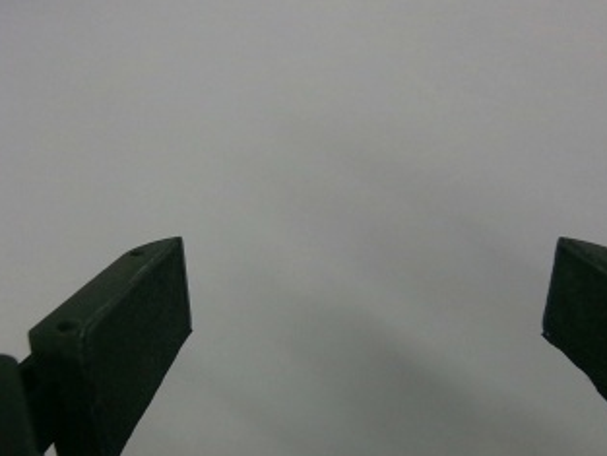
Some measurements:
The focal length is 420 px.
Query: Calculate the distance from pixel (571,260) to pixel (256,41). Use cm. Number only.
Result: 18.1
Query: Which is further off, pixel (256,41) or pixel (497,189)?
Result: pixel (256,41)
Query: What's the distance from my viewpoint to pixel (191,381)? Use cm. Number only.
Result: 12.7
Query: From where this photo was taken, how far away is pixel (369,74)? Use cm. Number only.
Result: 20.4
Query: If you measured from the camera, would pixel (307,94) or pixel (571,260) be closer?
Result: pixel (571,260)
Query: Is the gap between the camera and pixel (146,338) smaller than 16cm?
Result: yep
Query: Give an estimate of the distance between pixel (497,189) and pixel (307,94). Use cm. Number only.
Result: 9.4
Query: how far apart pixel (369,74) and pixel (146,338)
Use cm. Number only.
Result: 16.9
